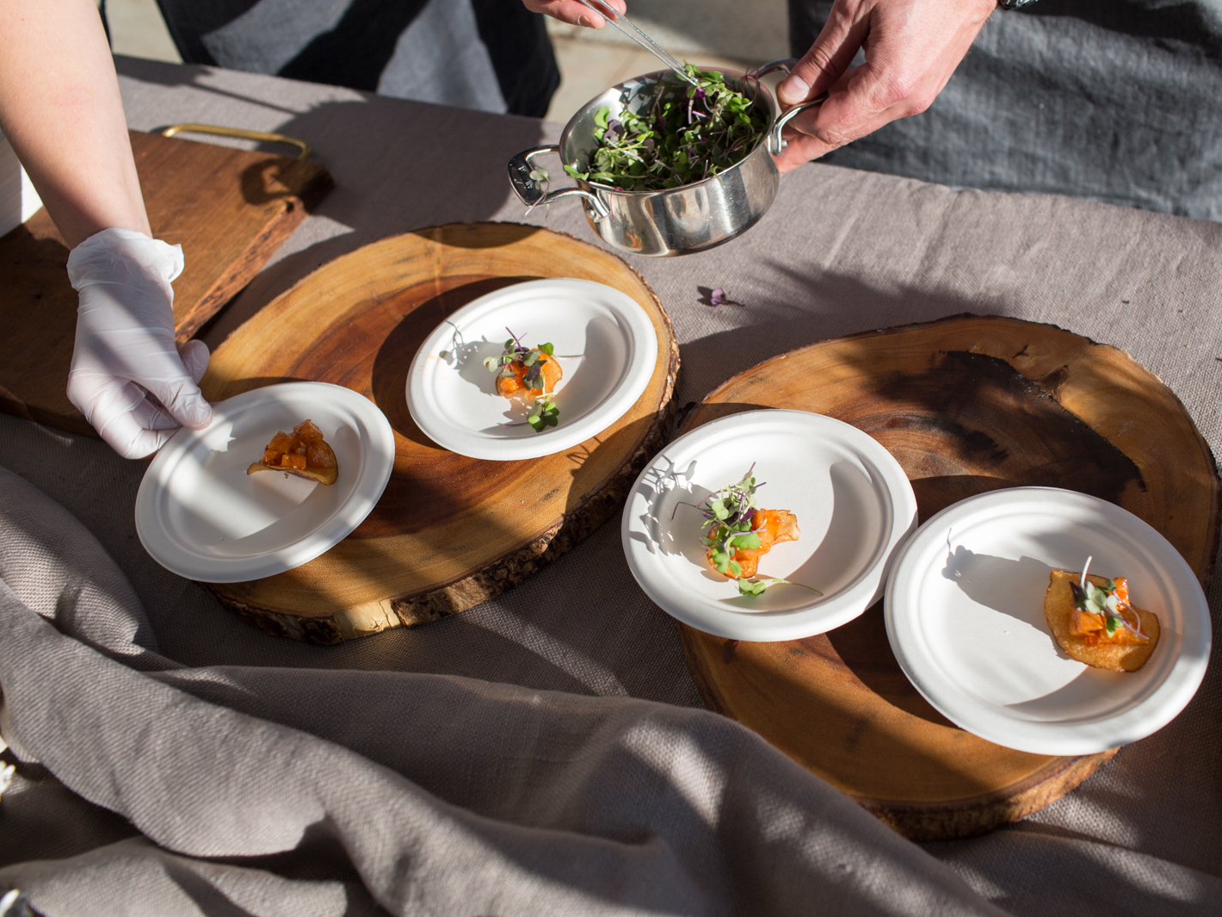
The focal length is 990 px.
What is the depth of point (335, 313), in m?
0.658
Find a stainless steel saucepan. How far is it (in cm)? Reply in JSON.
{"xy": [677, 205], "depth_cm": 52.0}
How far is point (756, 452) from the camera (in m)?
0.529
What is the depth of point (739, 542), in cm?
46.7
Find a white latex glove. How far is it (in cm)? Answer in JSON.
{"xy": [133, 344], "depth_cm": 57.8}
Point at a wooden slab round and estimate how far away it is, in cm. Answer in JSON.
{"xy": [953, 457], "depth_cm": 51.6}
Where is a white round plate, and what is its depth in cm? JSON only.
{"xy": [1011, 638], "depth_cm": 45.1}
